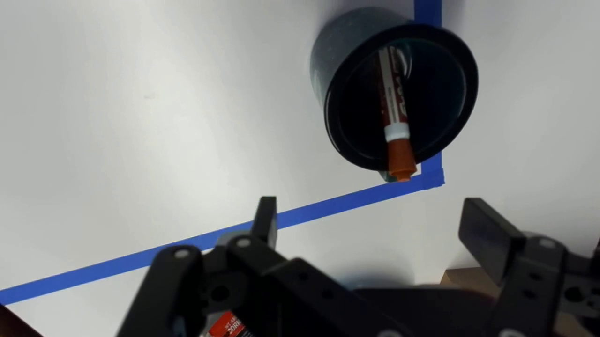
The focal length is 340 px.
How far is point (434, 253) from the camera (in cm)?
45.5
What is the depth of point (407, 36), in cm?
20.0
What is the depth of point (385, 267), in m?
0.458
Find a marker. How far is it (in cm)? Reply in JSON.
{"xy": [396, 107], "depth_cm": 23.9}
